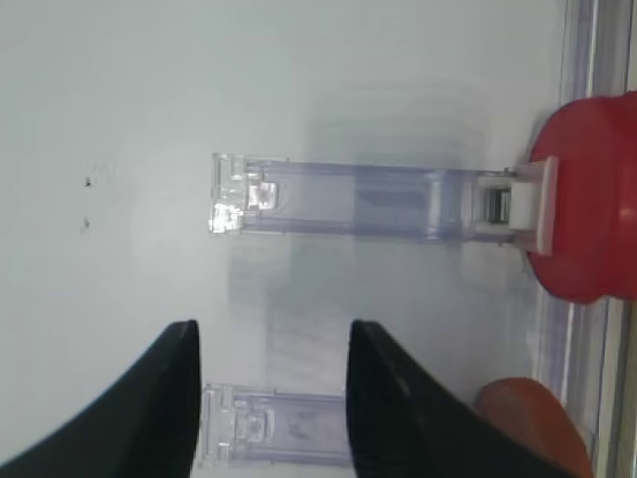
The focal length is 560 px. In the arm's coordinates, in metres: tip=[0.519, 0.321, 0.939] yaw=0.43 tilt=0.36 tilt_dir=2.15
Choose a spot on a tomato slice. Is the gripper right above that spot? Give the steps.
Tomato slice: pixel (591, 209)
Spot straight below the gripper: (287, 264)
Gap right in the picture ≈ 0.110 m
Gap up in the picture ≈ 0.027 m
Picture right, in the arm's axes = (cos(yaw), sin(yaw)) = (cos(0.43), sin(0.43)) = (0.909, 0.417)
Picture up, in the arm's axes = (-sin(yaw), cos(yaw)) = (-0.417, 0.909)
Move = gap right * picture right + gap up * picture up = 0.110 * (0.909, 0.417) + 0.027 * (-0.417, 0.909) = (0.089, 0.070) m
New position = tip + move = (0.519, 0.321) + (0.089, 0.070) = (0.608, 0.391) m
Length of the move = sqrt(0.089^2 + 0.070^2) = 0.113 m
Lined up (within 0.02 m)? 0.113 >= 0.02, so no
